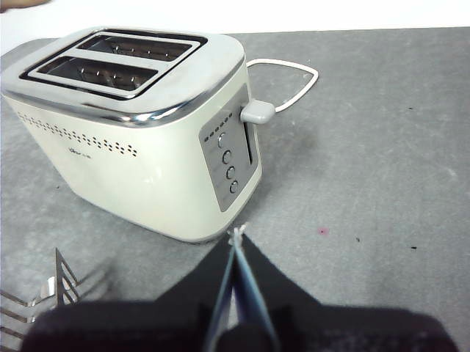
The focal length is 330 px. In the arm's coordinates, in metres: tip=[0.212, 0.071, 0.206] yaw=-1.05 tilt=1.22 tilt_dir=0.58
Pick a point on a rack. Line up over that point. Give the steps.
Rack: at (45, 292)
Where the gripper would land: below the image
Offset right in the image ~ -0.235 m
Offset up in the image ~ 0.095 m
Image right, in the arm's axes = (cos(yaw), sin(yaw)) = (cos(-1.05), sin(-1.05)) = (0.498, -0.867)
Image up, in the arm's axes = (-sin(yaw), cos(yaw)) = (0.867, 0.498)
Move = offset right * image right + offset up * image up = -0.235 * (0.498, -0.867) + 0.095 * (0.867, 0.498) = (-0.035, 0.251) m
Goal = tip + move = (0.212, 0.071) + (-0.035, 0.251) = (0.177, 0.322) m
Distance to move = sqrt((-0.035)**2 + 0.251**2) = 0.253 m
Lined up before the move (within 0.02 m)? 0.253 >= 0.02, so no
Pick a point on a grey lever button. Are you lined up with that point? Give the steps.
Grey lever button: at (257, 111)
Where the gripper would land: below the image
Offset right in the image ~ 0.007 m
Offset up in the image ~ 0.189 m
Image right, in the arm's axes = (cos(yaw), sin(yaw)) = (cos(-1.05), sin(-1.05)) = (0.498, -0.867)
Image up, in the arm's axes = (-sin(yaw), cos(yaw)) = (0.867, 0.498)
Move = offset right * image right + offset up * image up = 0.007 * (0.498, -0.867) + 0.189 * (0.867, 0.498) = (0.167, 0.088) m
Goal = tip + move = (0.212, 0.071) + (0.167, 0.088) = (0.379, 0.159) m
Distance to move = sqrt(0.167**2 + 0.088**2) = 0.189 m
Lined up (within 0.02 m)? 0.189 >= 0.02, so no
